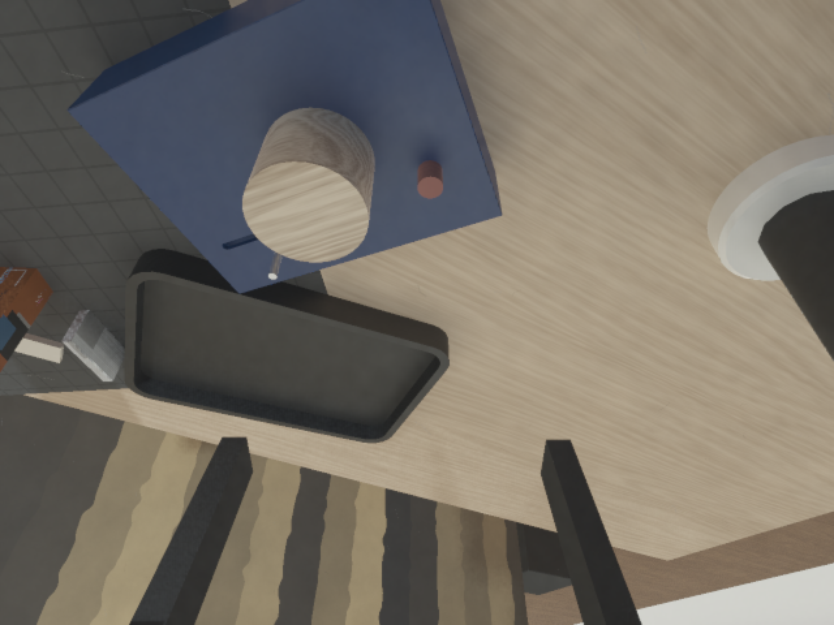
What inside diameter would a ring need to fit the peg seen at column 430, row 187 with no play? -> ~0.012 meters
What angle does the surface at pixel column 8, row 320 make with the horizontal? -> ~90 degrees
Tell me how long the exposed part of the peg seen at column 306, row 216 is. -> ~0.041 meters
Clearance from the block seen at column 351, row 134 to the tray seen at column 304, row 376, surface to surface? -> ~0.022 meters
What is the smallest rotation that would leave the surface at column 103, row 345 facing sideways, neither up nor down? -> ~0 degrees
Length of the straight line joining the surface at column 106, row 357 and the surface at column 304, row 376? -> ~0.147 meters
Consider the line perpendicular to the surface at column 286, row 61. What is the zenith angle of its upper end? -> ~0 degrees
